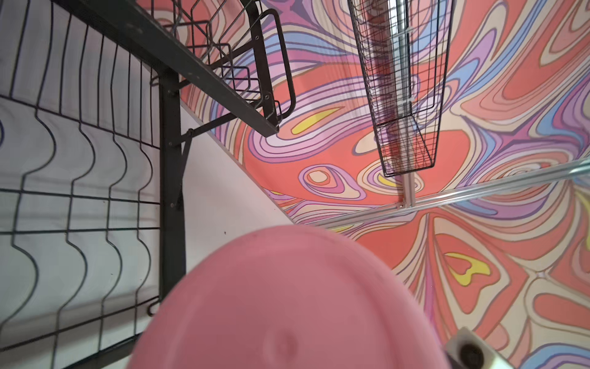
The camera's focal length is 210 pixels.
How far into the scene is pixel x=377, y=167, counting from the camera? [inches] Answer in a sentence.
The z-distance from the camera to pixel x=377, y=167 is 26.2 inches.

What's the range from the camera to pixel x=103, y=254? [inches] Answer in a sentence.
The z-distance from the camera to pixel x=103, y=254 is 9.6 inches.

I need to know which is nearer the camera, pixel x=70, y=34 or pixel x=448, y=34. Answer in a sentence.
Between pixel x=448, y=34 and pixel x=70, y=34, the nearer to the camera turns out to be pixel x=70, y=34.

Depth to pixel x=447, y=307, please. [inches] Answer in a sentence.
The depth of pixel x=447, y=307 is 22.8 inches.

distance from camera to pixel x=348, y=144? [inches] Answer in a sentence.
In this image, the depth of pixel x=348, y=144 is roughly 23.6 inches.

Tell me the distance from the viewpoint to pixel x=491, y=275. [inches] Answer in a sentence.
Pixel x=491, y=275 is at a depth of 22.7 inches.

how far pixel x=491, y=275 from pixel x=377, y=167
[inches] Answer in a sentence.
The straight-line distance between pixel x=491, y=275 and pixel x=377, y=167 is 16.4 inches.

So how far is pixel x=103, y=254 from pixel x=70, y=34? [inches] Answer in a sentence.
The actual distance between pixel x=103, y=254 and pixel x=70, y=34 is close to 10.6 inches.

